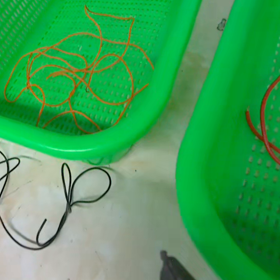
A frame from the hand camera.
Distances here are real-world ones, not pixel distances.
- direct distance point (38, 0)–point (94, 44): 12 cm.
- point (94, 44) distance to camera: 35 cm.
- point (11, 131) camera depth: 18 cm.
